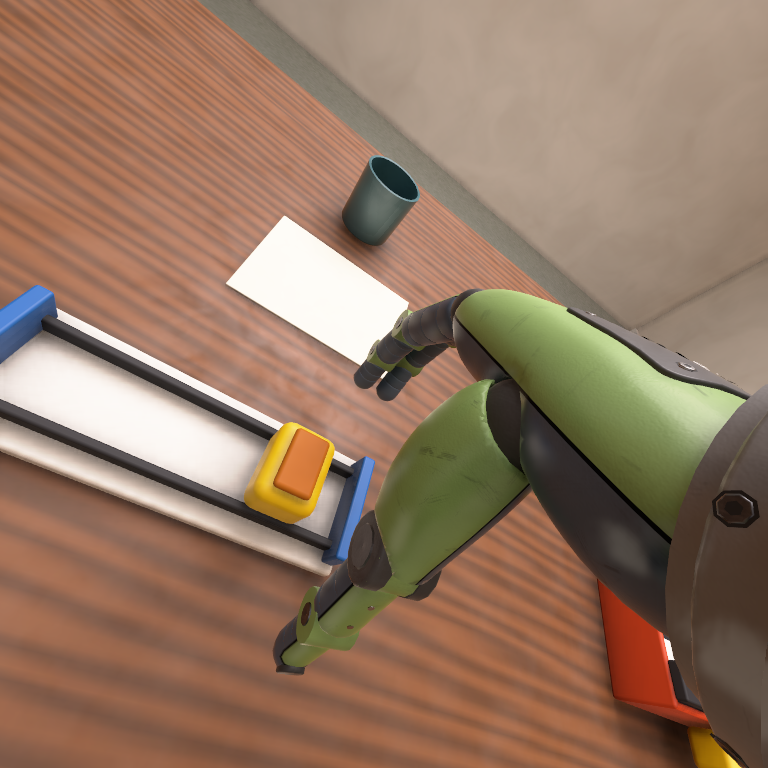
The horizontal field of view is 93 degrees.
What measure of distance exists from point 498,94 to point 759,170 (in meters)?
1.811

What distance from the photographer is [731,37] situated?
6.681 ft

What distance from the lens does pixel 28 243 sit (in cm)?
24.7

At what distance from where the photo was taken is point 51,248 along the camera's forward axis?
25.4 centimetres

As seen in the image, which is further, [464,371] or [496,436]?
[464,371]

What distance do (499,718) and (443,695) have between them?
5.5 centimetres

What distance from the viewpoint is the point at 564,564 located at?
1.277 ft

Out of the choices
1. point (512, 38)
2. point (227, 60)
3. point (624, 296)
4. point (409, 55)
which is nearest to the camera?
point (227, 60)

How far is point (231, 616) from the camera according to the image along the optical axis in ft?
0.703

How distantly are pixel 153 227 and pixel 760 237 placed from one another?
13.018 feet

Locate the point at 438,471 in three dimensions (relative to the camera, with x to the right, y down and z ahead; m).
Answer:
(0.012, 0.020, 0.083)

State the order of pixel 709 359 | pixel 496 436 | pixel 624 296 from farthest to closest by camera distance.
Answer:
1. pixel 624 296
2. pixel 709 359
3. pixel 496 436

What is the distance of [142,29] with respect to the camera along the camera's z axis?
41.5 centimetres

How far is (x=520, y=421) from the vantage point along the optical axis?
0.249 feet

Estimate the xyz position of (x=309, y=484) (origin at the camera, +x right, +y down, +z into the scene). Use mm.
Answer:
(-44, 59, 214)

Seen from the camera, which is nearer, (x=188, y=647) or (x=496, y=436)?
(x=496, y=436)

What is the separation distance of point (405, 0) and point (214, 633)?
3175 millimetres

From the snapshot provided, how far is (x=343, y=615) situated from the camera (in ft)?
0.364

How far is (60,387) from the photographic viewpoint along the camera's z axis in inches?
8.33

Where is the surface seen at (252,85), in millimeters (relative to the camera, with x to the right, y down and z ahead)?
(-175, -396, 485)

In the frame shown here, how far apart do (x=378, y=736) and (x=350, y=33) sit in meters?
3.297

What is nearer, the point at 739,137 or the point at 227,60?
the point at 227,60

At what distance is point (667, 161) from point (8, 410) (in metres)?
3.510
